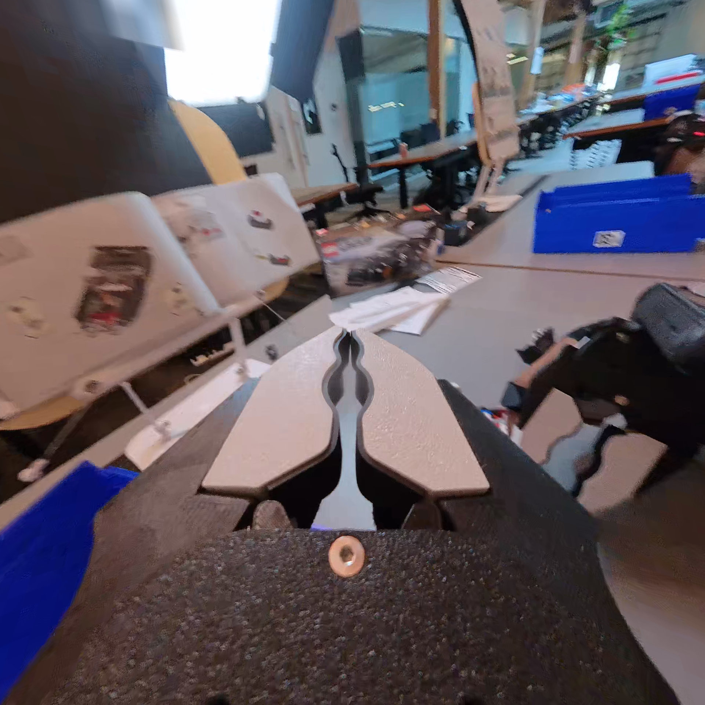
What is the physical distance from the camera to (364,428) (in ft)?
0.254

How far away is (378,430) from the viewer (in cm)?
7.7

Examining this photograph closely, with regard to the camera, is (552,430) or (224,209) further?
(224,209)

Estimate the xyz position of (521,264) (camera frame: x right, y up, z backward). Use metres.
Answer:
(0.381, 0.199, -0.666)

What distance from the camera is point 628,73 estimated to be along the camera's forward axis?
15.750ft

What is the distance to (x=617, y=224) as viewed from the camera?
0.584 m

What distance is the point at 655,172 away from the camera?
96.4 cm

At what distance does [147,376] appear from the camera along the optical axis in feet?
6.306

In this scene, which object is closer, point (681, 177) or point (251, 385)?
point (251, 385)

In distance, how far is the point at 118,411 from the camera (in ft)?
5.513

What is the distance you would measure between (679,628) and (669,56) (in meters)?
7.636

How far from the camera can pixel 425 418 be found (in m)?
0.081

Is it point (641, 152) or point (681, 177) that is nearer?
point (681, 177)

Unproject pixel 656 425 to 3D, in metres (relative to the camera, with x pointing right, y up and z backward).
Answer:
(0.199, -0.048, -0.193)

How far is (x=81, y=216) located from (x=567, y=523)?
14.29 inches

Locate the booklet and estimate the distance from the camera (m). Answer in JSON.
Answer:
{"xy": [114, 274], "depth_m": 0.264}

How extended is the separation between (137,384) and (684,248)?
2.411 m

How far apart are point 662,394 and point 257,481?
0.252 meters
